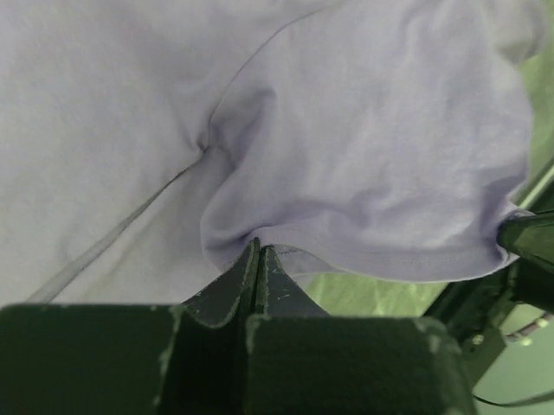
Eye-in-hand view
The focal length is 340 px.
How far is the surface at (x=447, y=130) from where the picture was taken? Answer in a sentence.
Along the camera's viewing axis, the surface at (x=447, y=130) is 205 mm out.
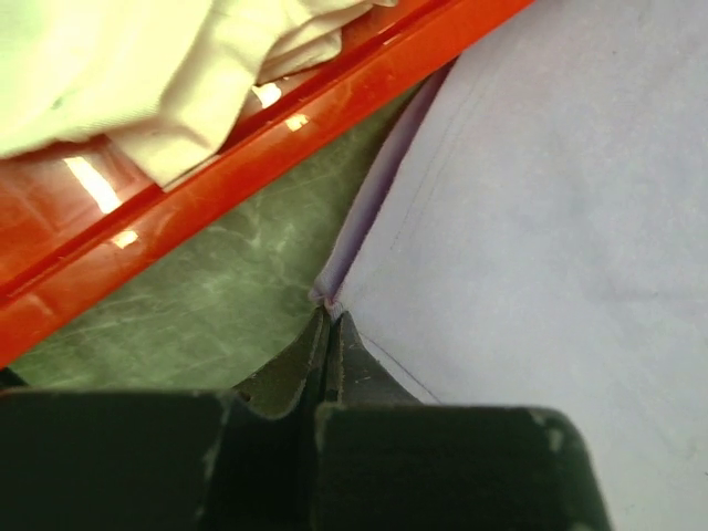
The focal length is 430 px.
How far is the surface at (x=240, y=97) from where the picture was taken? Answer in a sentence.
Along the camera's viewing axis, the surface at (x=240, y=97) is 155 mm out.
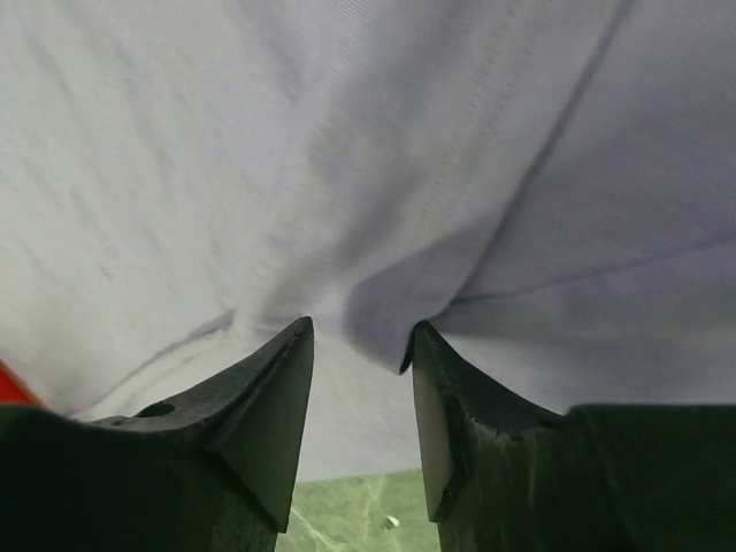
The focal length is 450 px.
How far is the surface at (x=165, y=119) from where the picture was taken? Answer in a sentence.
Along the camera's viewing axis, the surface at (x=165, y=119) is 174 mm out.
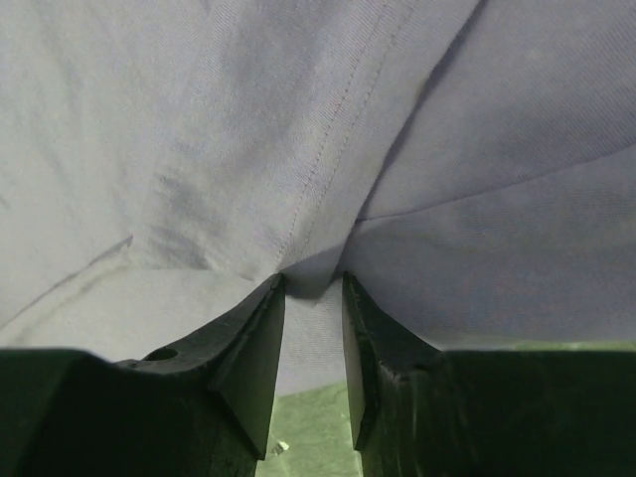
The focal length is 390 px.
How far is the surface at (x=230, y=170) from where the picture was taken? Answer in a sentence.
Along the camera's viewing axis, the surface at (x=230, y=170) is 145 mm out.
